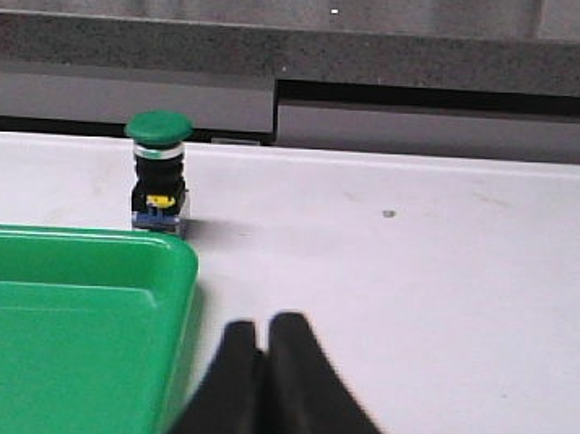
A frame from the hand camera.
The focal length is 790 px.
Give me the fingertip distance to the green button at (155, 129).
35.3 centimetres.
